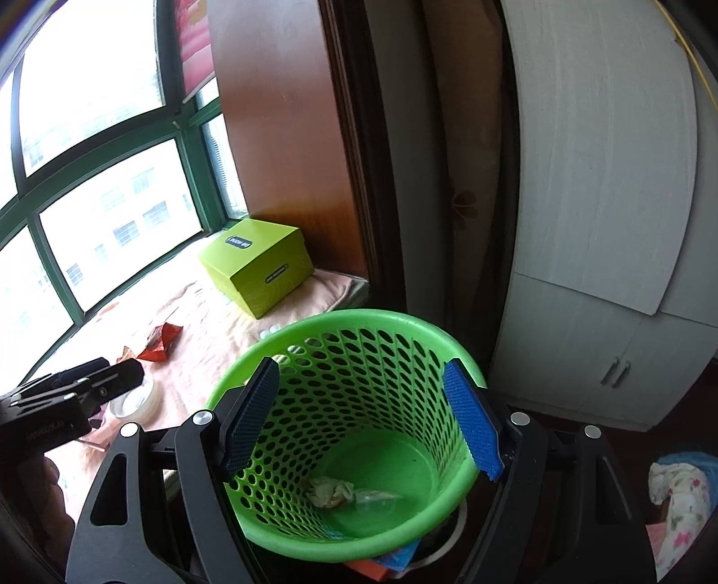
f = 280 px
(1) Looking at this photo, what's the depth of pixel (544, 392)? Measure in m. Answer in JSON.
Solution: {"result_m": 0.633}
(2) camera to pixel (405, 143) distance pls
Measure in m. Answer in JSON.
Solution: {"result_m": 0.436}
(3) Am I right that pixel (418, 143) is closer to the camera than pixel (277, 347), or not? Answer in JSON.
Solution: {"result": false}
(4) Along the viewing direction, how far away is pixel (418, 167)? Measure in m. Answer in JSON.
Solution: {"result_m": 0.500}
(5) How far does pixel (309, 324) lie from the point of view of this shot? Measure in m. Answer in JSON.
Solution: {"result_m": 0.332}
(6) Could you work out the distance between pixel (277, 347) and pixel (405, 143)? Measure in m. Answer in JSON.
Solution: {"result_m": 0.392}
(7) how far between pixel (267, 106) and pixel (309, 324)
Measure in m. Answer in JSON.
Solution: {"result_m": 0.349}
